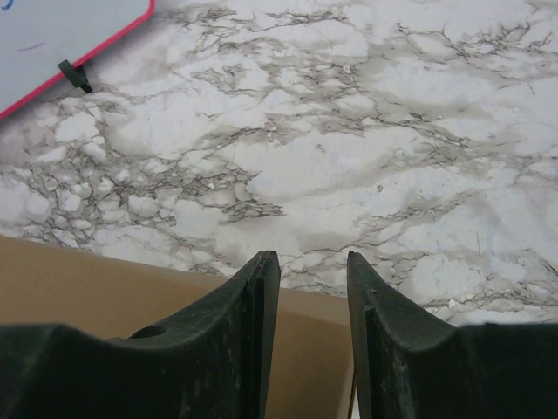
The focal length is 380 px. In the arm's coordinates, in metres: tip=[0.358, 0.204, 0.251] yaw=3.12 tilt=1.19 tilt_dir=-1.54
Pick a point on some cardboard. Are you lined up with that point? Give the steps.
Cardboard: at (23, 281)
Going straight down, the gripper lands at: (352, 304)
Offset right in the image ~ -0.184 m
Offset up in the image ~ 0.002 m
Image right, in the arm's axes = (cos(yaw), sin(yaw)) = (cos(3.12), sin(3.12)) = (-1.000, 0.022)
Image up, in the arm's axes = (-sin(yaw), cos(yaw)) = (-0.022, -1.000)
Move = offset right * image right + offset up * image up = -0.184 * (-1.000, 0.022) + 0.002 * (-0.022, -1.000) = (0.184, -0.006) m
Target = tip + move = (0.358, 0.204) + (0.184, -0.006) = (0.542, 0.198) m
Distance to move = sqrt(0.184**2 + (-0.006)**2) = 0.184 m
Lined up (within 0.02 m)? 0.184 >= 0.02, so no
